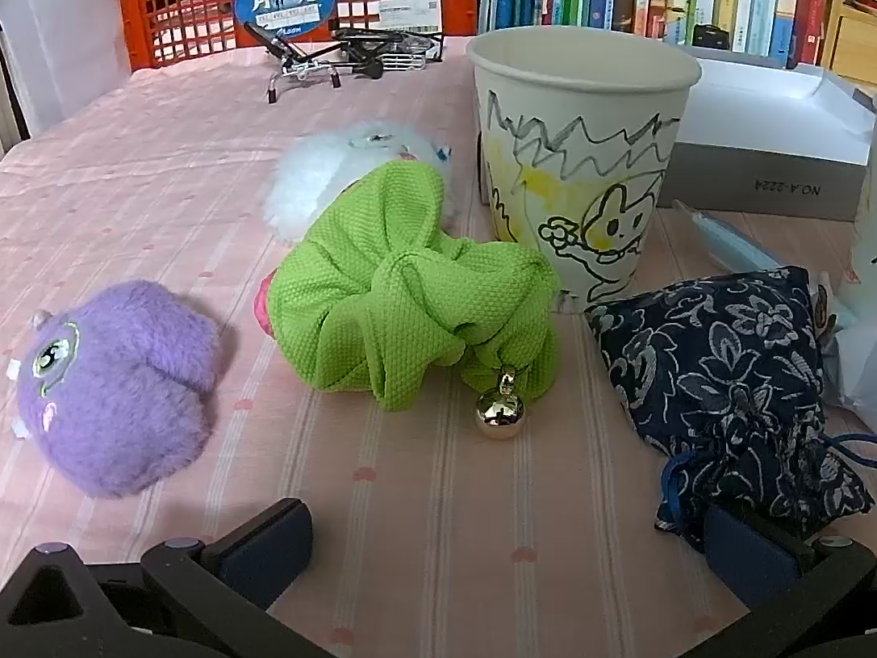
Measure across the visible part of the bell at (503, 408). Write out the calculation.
Real size ≈ 1.4 cm
Edges: (485, 391), (521, 426)
Size in pixels = √((521 - 485)² + (426 - 391)²) = 50 px
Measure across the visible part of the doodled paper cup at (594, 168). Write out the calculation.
Real size ≈ 6.2 cm
Edges: (479, 129), (660, 190)
Size in pixels = √((660 - 479)² + (190 - 129)²) = 191 px
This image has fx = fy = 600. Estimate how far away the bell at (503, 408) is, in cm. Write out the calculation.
Distance = focal length × real size / size in pixels = 600 × 1.4 / 50 = 16.8 cm
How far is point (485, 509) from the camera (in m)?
0.157
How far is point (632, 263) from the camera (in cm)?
21.7
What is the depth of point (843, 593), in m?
0.073
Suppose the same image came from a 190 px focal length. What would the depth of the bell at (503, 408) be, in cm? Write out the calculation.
Distance = focal length × real size / size in pixels = 190 × 1.4 / 50 = 5.3 cm
